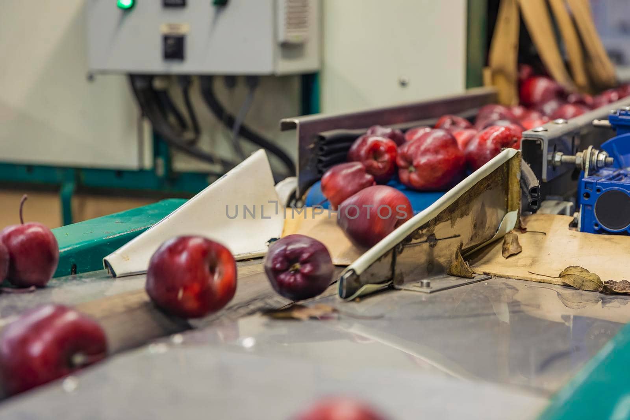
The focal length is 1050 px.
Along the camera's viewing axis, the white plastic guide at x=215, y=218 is 1062 mm out.
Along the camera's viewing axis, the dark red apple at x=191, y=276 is 863 mm out.
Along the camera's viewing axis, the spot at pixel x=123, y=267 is 992 mm out.
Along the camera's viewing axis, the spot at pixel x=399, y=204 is 1052 mm out.
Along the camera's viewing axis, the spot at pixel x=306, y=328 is 883 mm out.
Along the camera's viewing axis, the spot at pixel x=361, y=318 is 902 mm out.
